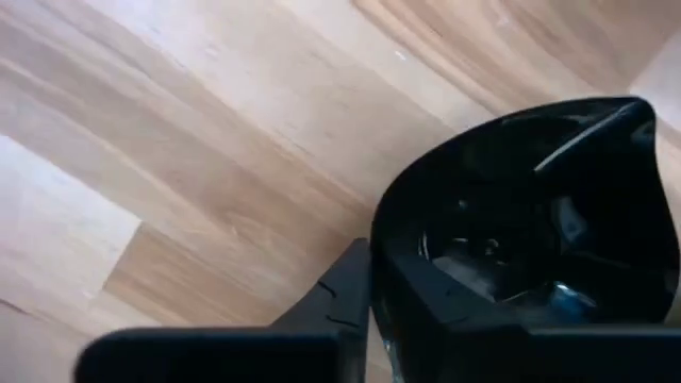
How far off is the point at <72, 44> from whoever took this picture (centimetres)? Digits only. 11.3
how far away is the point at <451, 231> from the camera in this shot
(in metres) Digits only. 0.120
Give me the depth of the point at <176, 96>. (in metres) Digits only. 0.116
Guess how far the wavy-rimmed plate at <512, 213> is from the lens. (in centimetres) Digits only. 12.0
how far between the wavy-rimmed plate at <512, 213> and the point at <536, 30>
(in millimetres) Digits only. 61
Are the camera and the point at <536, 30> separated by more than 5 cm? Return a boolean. true
